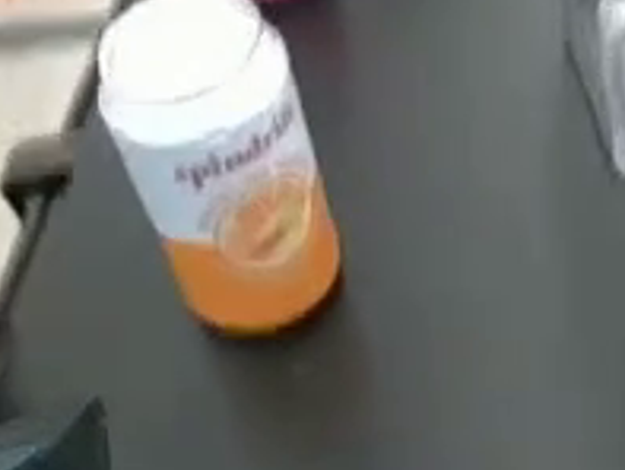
Question: Say the depth of the spot at pixel x=407, y=439. (in centimetres)
Answer: 36.7 cm

Question: What's the distance between the spot at pixel x=407, y=439 and the spot at pixel x=537, y=14? (in centimetres)
Answer: 25.5 cm

Question: How much larger is the depth of the spot at pixel x=442, y=220 than that of the spot at pixel x=125, y=125? (in centimetres)
Answer: 10.0 cm

Question: What depth would a depth sensor at the camera report for the spot at pixel x=49, y=198? (in centimetres)
Answer: 50.9 cm

Question: Checking: how far is the spot at pixel x=49, y=198 from the spot at pixel x=293, y=290? (in centimetres)
Answer: 16.8 cm

Question: Is the camera more than 84 cm away from the spot at pixel x=537, y=14? Write 1 for yes and 0 for no.
Answer: 0

Question: Can you tell how far the spot at pixel x=306, y=36 is from the camera? (in centimetres)
Answer: 55.3 cm

